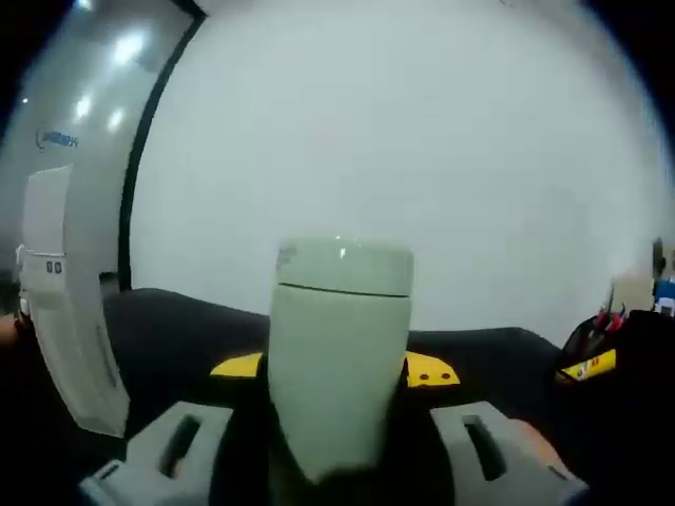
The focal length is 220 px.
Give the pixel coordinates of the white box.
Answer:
(65,305)

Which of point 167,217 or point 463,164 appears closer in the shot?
point 463,164

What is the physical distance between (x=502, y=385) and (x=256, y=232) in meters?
0.588

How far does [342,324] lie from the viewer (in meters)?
0.078

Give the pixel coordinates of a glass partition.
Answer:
(75, 83)

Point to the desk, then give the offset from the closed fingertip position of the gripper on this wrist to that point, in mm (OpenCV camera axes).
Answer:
(189,327), offset (-315, 101, 245)

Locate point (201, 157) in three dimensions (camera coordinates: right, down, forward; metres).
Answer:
(-0.410, -0.290, 0.551)

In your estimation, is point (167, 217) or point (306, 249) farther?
point (167, 217)

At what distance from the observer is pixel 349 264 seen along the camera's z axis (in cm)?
8.2

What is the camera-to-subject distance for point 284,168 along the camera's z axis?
51.0 centimetres

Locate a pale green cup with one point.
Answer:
(339, 358)

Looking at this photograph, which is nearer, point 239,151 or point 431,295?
point 431,295

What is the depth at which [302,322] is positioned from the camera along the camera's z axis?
0.080m

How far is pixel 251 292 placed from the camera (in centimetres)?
53.5

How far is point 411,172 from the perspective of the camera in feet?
1.522

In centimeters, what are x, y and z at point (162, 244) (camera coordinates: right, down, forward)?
(-58.4, -2.7, 59.0)

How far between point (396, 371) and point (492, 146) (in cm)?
60.0

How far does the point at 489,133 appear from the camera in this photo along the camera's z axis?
41.7cm

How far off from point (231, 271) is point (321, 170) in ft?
1.132

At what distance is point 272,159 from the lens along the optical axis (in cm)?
51.4

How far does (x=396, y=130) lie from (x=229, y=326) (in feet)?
1.928
